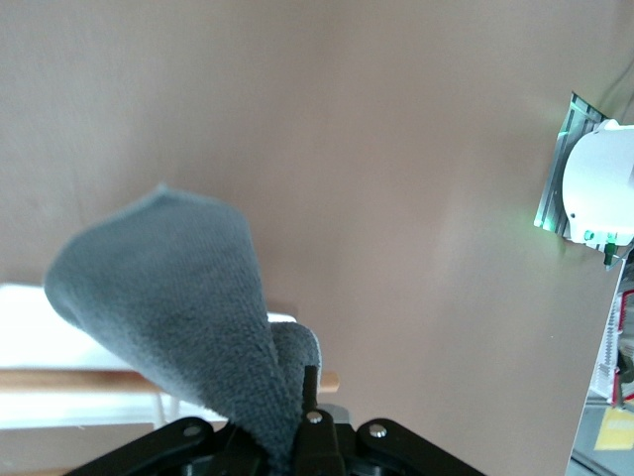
From where the picture was taken, pixel [80, 253] is about 7 in away.
Pixel [500, 77] is at a depth of 18 in.
Relative to the camera, pixel [294, 175] sits at a depth of 14 in.
The camera is separated from pixel [269, 454] by 4 in.
